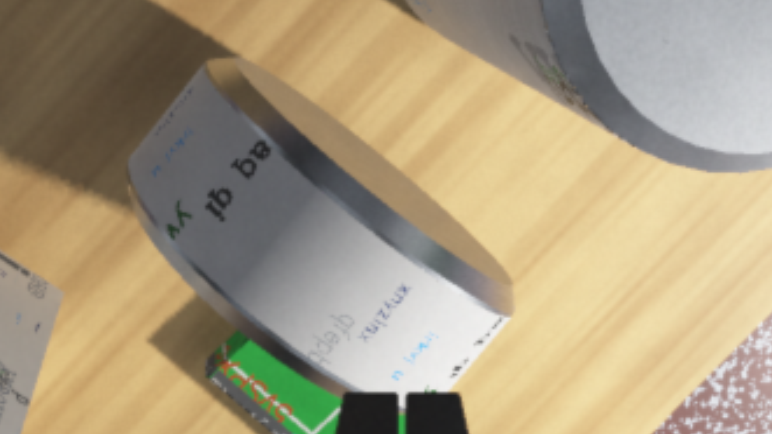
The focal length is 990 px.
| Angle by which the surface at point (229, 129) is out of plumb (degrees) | 35 |
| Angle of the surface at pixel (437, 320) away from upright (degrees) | 69 |
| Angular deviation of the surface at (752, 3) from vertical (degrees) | 90 |
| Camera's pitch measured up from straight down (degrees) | 21 |
